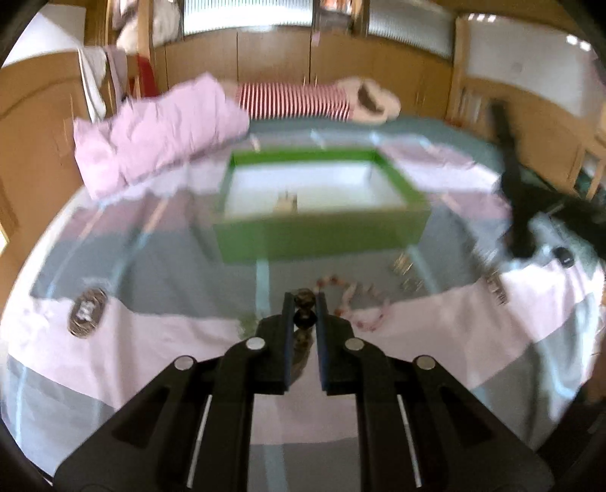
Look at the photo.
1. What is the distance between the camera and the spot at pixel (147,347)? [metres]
Roughly 0.183 m.
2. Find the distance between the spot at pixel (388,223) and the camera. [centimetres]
Roughly 27.1 cm.
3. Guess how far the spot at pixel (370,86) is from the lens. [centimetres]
Roughly 90.0 cm.
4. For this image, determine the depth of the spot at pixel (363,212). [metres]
Roughly 0.253 m.
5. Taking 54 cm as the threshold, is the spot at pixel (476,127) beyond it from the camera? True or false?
True.
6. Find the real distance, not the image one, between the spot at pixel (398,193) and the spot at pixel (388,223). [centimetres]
Roughly 11.2 cm.
